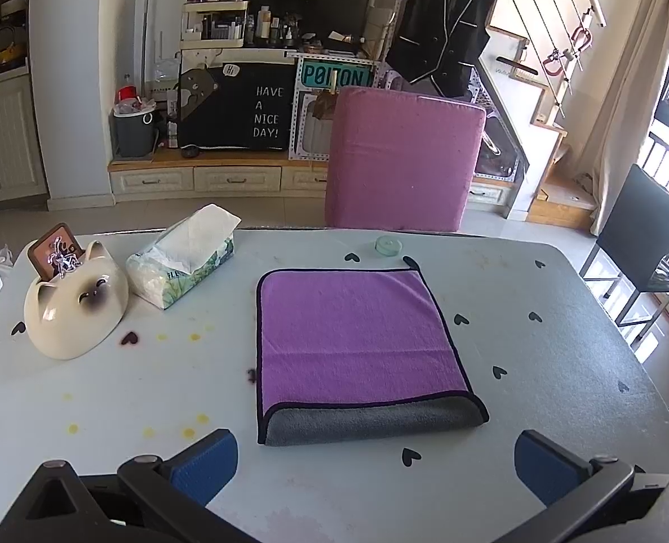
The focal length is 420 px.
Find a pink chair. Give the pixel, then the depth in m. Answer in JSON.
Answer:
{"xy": [402, 158], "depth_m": 2.015}

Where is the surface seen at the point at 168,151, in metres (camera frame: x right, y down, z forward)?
(-0.949, -0.707, 2.207)

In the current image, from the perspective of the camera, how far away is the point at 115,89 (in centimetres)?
197.5

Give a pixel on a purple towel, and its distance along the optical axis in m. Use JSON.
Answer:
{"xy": [352, 338], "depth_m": 0.606}

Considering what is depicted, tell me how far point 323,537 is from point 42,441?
1.223ft

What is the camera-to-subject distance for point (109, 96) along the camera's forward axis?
1911mm

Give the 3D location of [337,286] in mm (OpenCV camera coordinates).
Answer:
(5, 25, 691)

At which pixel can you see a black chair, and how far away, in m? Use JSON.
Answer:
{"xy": [639, 240], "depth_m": 1.513}

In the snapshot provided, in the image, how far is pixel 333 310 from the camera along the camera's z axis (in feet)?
2.125

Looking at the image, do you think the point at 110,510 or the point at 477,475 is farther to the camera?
the point at 477,475

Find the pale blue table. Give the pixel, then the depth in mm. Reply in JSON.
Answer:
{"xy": [546, 329], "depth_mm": 680}

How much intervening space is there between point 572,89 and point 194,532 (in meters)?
3.250

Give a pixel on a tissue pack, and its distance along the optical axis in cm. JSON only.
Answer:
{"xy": [182, 265], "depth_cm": 60.8}

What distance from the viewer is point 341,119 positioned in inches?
74.46

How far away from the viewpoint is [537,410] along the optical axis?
1.757ft

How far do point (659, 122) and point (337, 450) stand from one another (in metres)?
3.075

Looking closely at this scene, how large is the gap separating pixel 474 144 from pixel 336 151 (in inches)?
28.15

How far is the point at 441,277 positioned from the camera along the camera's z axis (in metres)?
0.753

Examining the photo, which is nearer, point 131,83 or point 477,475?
point 477,475

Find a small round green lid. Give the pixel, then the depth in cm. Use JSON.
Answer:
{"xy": [389, 246], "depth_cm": 79.1}

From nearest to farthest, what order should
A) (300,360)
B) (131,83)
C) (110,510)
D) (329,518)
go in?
(110,510)
(329,518)
(300,360)
(131,83)

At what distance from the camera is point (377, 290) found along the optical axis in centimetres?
69.3

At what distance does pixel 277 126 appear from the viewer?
2.157m
